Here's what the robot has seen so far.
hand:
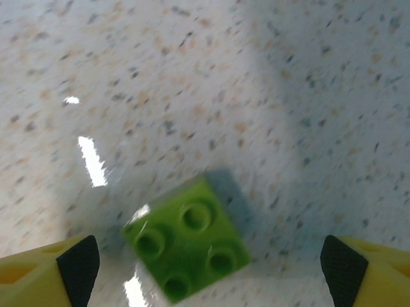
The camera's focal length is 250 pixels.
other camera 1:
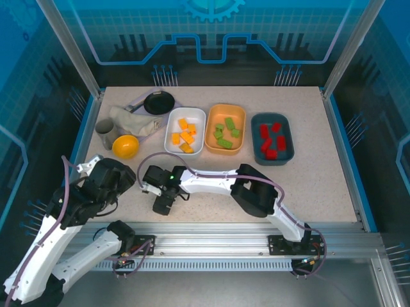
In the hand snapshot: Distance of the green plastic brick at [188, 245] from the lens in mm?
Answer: Roughly 78 mm.
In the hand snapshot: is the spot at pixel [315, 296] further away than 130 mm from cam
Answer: No.
